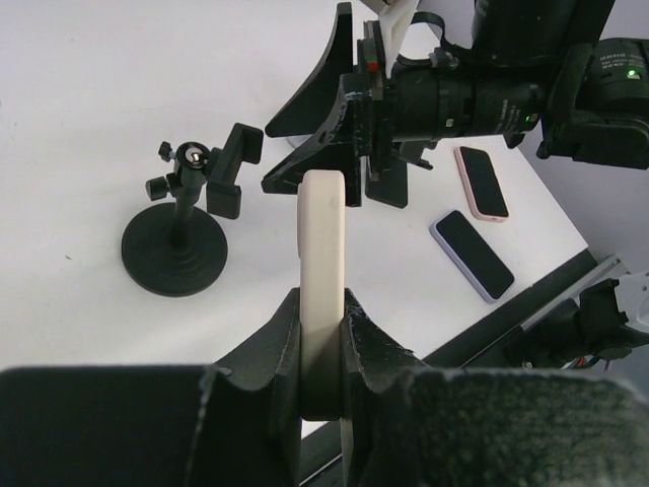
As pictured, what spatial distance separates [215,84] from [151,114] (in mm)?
111

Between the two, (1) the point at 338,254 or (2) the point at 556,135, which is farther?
(2) the point at 556,135

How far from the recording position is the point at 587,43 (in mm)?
227

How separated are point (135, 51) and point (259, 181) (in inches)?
9.96

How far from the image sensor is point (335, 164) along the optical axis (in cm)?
27.9

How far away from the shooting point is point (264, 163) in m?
0.545

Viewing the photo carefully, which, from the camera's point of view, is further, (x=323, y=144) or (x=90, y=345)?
(x=90, y=345)

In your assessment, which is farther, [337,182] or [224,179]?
[224,179]

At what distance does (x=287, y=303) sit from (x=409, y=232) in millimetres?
494

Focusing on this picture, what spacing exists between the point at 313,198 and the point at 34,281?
15.22 inches

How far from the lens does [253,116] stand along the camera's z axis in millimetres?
575

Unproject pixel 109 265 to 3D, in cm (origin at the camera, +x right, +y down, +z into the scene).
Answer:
(-22.7, 1.6, 41.2)

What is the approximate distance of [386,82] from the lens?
236 millimetres

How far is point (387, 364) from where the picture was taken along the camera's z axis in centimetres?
7.7

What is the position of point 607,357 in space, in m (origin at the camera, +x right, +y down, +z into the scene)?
(0.366, 0.140, 0.512)

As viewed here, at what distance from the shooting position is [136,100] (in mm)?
510

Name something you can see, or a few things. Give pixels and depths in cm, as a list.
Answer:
- stand [183, 238]: 42.5 cm
- phone [323, 228]: 11.4 cm

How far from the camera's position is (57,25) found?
0.513 meters
